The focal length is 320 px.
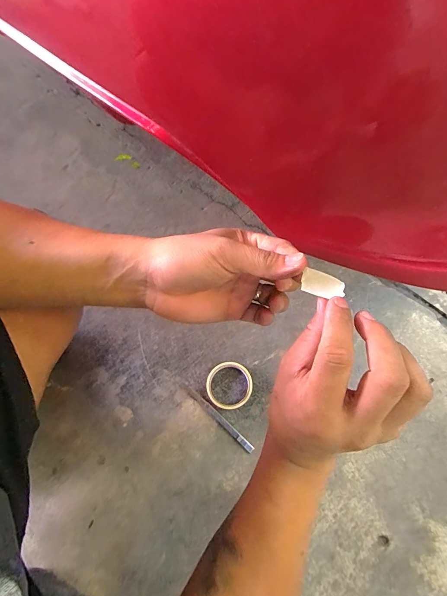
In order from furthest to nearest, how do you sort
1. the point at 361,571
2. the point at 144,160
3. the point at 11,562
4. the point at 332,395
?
1. the point at 144,160
2. the point at 361,571
3. the point at 11,562
4. the point at 332,395

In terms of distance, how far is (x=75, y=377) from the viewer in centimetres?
69.2

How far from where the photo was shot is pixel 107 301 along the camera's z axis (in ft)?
0.954

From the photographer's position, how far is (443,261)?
0.931ft

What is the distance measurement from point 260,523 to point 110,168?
886mm

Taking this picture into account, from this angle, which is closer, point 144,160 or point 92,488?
point 92,488

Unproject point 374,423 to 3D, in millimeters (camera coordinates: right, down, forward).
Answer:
(93, 77, 195)

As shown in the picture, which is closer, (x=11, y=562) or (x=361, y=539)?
(x=11, y=562)

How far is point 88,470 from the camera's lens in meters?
0.631

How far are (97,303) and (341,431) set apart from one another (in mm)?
224

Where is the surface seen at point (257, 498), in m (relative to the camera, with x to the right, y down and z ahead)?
(0.029, 0.165, 0.268)

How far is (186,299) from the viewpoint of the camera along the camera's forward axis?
0.278 m

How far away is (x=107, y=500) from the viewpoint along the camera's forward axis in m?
0.609

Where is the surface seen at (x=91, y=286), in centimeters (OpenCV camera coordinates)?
(-11.0, -1.0, 28.1)

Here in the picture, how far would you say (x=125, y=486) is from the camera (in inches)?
24.28

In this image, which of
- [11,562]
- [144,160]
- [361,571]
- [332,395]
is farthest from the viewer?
[144,160]

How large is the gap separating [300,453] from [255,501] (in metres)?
0.064

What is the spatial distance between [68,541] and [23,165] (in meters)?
0.903

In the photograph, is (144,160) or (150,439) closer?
(150,439)

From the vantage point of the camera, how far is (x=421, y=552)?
1.838 feet

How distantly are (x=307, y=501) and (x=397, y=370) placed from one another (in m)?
0.149

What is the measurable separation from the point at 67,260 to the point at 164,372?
1.469 feet

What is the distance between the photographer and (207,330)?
2.338ft
